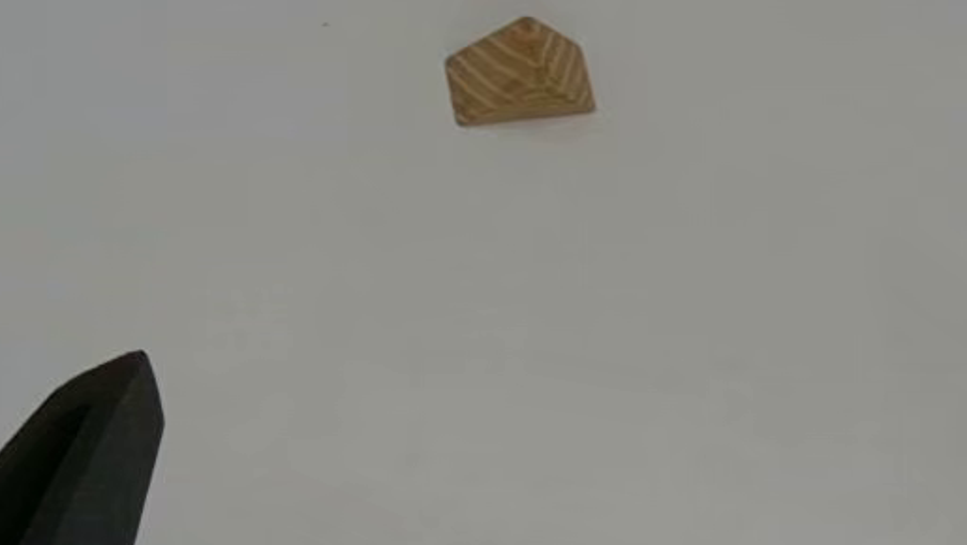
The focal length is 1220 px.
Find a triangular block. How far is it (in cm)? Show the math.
Position in the image: (519, 74)
Opposite edges: (447, 80), (586, 61)
Apparent size = √((586 - 447)² + (80 - 61)²) = 140 px
True size ≈ 4.7 cm
Depth = focal length · true size / apparent size = 1220 · 4.7 / 140 = 41.0 cm
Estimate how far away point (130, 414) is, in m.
0.11
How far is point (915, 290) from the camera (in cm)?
42.2
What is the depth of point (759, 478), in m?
0.40
